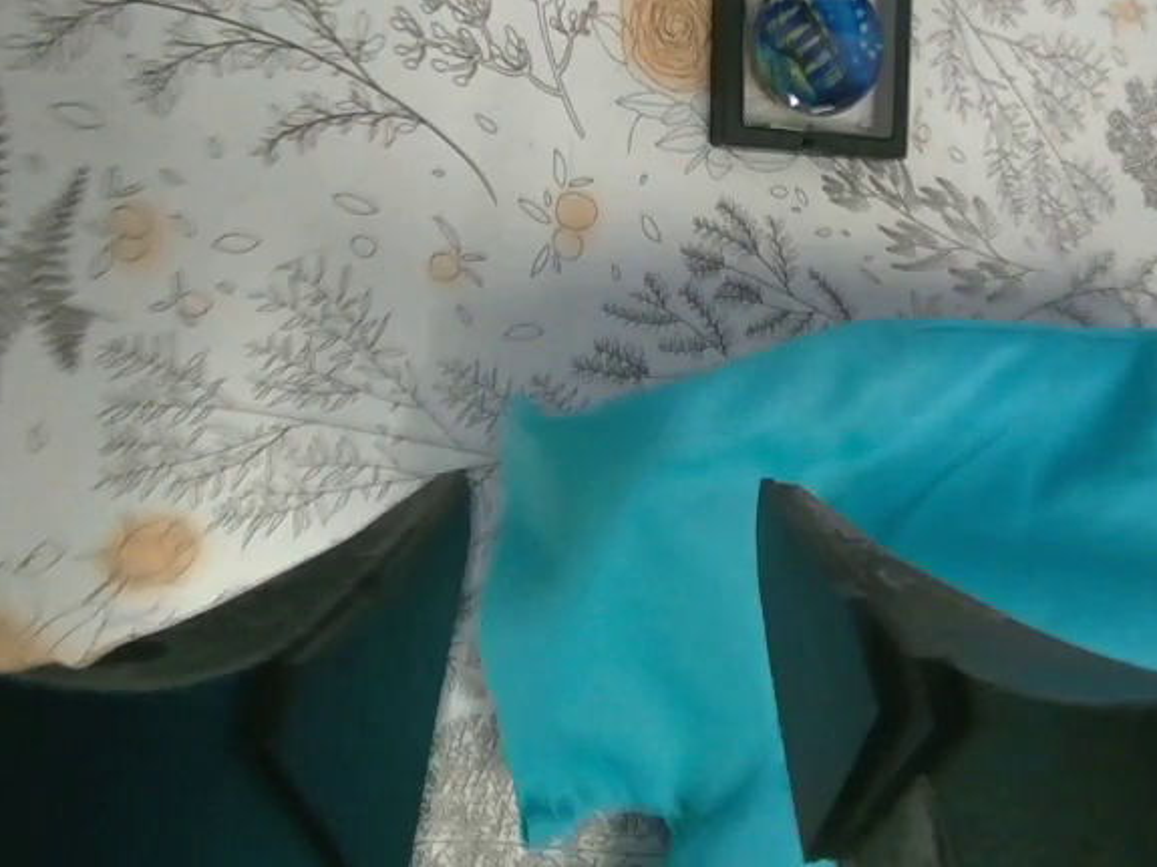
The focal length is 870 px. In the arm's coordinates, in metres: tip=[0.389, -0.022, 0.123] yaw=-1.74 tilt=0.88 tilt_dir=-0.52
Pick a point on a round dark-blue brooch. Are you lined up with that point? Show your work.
Round dark-blue brooch: pixel (815, 27)
Spot straight below the gripper: (474, 434)
Offset right in the picture ≈ 0.100 m
Offset up in the picture ≈ 0.123 m
Picture right, in the arm's axes = (cos(yaw), sin(yaw)) = (cos(-1.74), sin(-1.74)) = (-0.168, -0.986)
Picture up, in the arm's axes = (-sin(yaw), cos(yaw)) = (0.986, -0.168)
Move = offset right * picture right + offset up * picture up = 0.100 * (-0.168, -0.986) + 0.123 * (0.986, -0.168) = (0.104, -0.119) m
Target = tip + move = (0.389, -0.022) + (0.104, -0.119) = (0.493, -0.141) m
Distance to move = sqrt(0.104^2 + (-0.119)^2) = 0.158 m
Lined up (within 0.02 m)? 0.158 >= 0.02, so no
